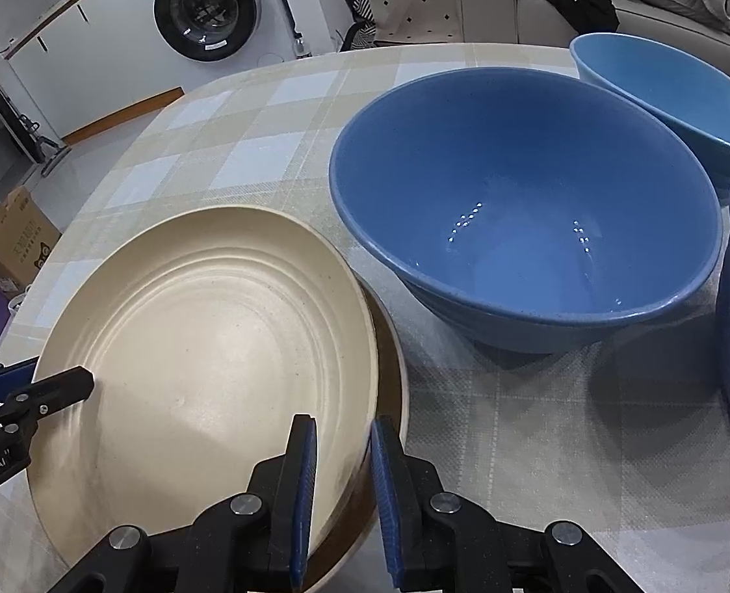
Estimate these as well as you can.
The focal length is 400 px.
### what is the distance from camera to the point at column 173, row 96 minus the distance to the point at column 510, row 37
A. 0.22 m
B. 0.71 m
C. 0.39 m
B. 0.71 m

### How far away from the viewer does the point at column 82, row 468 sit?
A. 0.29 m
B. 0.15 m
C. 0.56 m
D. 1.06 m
B. 0.15 m

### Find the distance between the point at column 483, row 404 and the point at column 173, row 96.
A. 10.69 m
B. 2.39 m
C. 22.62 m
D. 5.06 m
B. 2.39 m

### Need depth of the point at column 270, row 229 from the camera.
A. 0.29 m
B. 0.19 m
B. 0.19 m

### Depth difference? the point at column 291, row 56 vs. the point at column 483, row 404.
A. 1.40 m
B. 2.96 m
A. 1.40 m

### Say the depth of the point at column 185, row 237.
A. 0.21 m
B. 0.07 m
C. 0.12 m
A. 0.21 m

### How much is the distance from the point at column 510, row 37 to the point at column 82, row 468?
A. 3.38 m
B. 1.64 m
B. 1.64 m

